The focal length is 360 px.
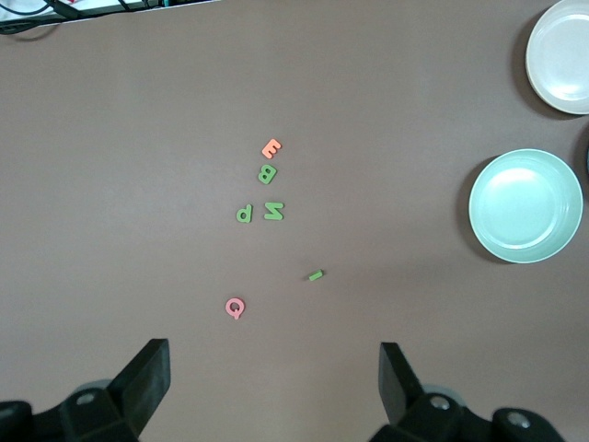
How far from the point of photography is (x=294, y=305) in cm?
65.0

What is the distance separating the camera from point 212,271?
64.8 centimetres

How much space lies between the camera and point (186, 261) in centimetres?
64.8

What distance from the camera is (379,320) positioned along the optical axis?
0.650 meters

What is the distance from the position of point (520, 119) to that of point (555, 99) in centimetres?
6.1

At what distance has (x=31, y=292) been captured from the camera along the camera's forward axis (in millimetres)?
651

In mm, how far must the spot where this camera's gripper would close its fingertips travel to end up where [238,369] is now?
542

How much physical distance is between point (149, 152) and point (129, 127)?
2.25 inches

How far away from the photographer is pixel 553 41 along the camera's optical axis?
2.028 feet

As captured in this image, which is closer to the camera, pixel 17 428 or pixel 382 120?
pixel 17 428

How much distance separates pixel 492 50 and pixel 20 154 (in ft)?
2.841

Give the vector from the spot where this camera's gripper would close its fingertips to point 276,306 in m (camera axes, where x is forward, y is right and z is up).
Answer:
(0.486, -0.028, -0.086)

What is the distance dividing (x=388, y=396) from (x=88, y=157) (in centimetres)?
67.8

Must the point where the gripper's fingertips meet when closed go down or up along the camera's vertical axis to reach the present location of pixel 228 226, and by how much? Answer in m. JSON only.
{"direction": "up", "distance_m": 0.059}

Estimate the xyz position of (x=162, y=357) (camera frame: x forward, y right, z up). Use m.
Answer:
(0.144, -0.055, -0.054)

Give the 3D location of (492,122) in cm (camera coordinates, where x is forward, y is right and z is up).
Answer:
(63.2, 34.9, 18.2)

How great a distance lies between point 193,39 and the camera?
628 mm

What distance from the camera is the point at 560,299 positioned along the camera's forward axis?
64.6 centimetres

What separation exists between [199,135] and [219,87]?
94 mm

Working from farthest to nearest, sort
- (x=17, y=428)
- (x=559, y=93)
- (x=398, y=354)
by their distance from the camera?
(x=559, y=93) > (x=398, y=354) > (x=17, y=428)

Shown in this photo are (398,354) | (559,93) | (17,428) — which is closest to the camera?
(17,428)

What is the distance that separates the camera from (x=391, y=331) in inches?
25.62

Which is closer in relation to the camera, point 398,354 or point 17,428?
point 17,428

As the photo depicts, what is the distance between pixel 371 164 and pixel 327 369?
0.383 meters

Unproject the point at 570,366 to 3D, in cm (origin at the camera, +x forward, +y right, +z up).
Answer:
(65.2, 50.3, -26.2)

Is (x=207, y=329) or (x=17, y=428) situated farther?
(x=207, y=329)

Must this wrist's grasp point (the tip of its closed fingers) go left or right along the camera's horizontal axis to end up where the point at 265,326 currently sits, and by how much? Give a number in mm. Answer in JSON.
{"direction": "left", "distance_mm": 48}
